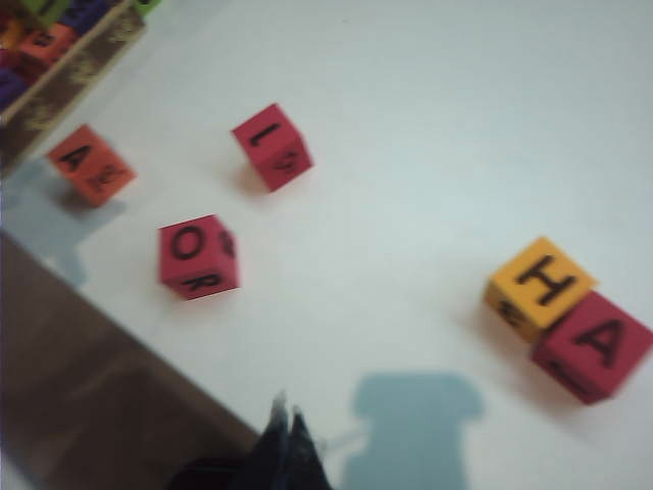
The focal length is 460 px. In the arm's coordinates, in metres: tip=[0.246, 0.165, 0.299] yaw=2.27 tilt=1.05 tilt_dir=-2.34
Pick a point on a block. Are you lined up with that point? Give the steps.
Block: pixel (592, 346)
Where the gripper would land, going straight down: (391, 474)
Gap right in the image ≈ 0.134 m
Gap up in the image ≈ 0.073 m
Image right, in the arm's axes = (cos(yaw), sin(yaw)) = (cos(2.27), sin(2.27)) = (-0.644, 0.765)
Image up, in the arm's axes = (-sin(yaw), cos(yaw)) = (-0.765, -0.644)
Move = gap right * image right + gap up * image up = 0.134 * (-0.644, 0.765) + 0.073 * (-0.765, -0.644) = (-0.142, 0.055) m
Goal = tip + move = (0.246, 0.165) + (-0.142, 0.055) = (0.104, 0.220) m
Distance to move = sqrt((-0.142)^2 + 0.055^2) = 0.152 m
Lined up (within 0.02 m)? 0.152 >= 0.02, so no
